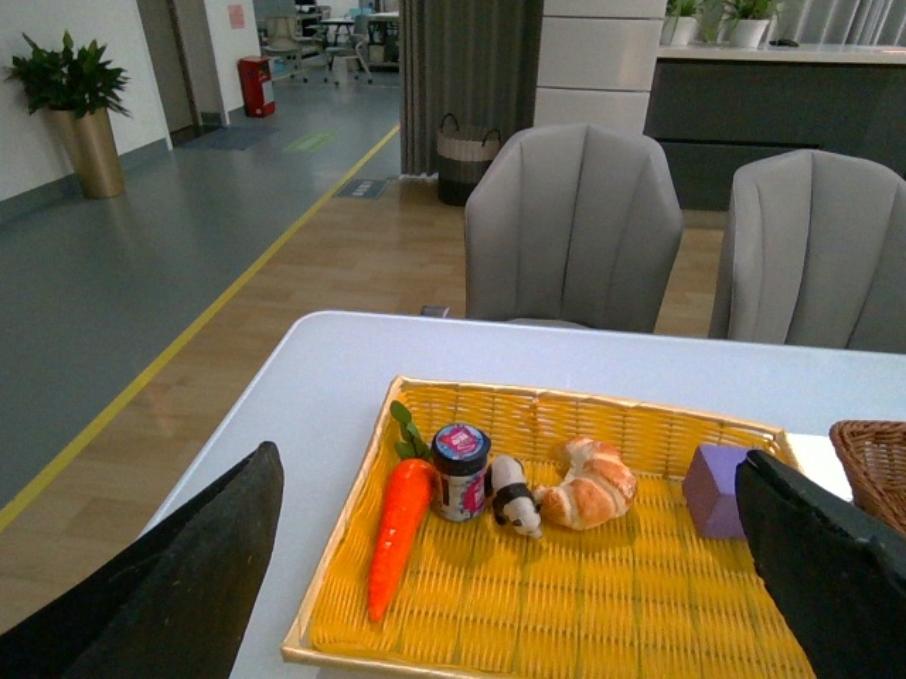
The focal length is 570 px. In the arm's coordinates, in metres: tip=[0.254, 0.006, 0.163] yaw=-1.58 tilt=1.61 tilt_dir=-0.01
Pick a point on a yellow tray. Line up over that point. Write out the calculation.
Yellow tray: pixel (596, 624)
Spot straight below the gripper: below the image
Error right in the image ≈ 0.109 m
Error up in the image ≈ 0.195 m
Image right, in the arm's axes = (cos(yaw), sin(yaw)) = (cos(-1.58), sin(-1.58)) = (-0.009, -1.000)
Image up, in the arm's axes = (-sin(yaw), cos(yaw)) = (1.000, -0.009)
Move = error right × image right + error up × image up = 0.109 × (-0.009, -1.000) + 0.195 × (1.000, -0.009) = (0.194, -0.111) m
New position = tip + move = (0.254, 0.006) + (0.194, -0.111) = (0.448, -0.105) m
Distance to move = √(0.194² + (-0.111)²) = 0.224 m
Already lined up (within 0.02 m)? 0.224 ≥ 0.02, so no
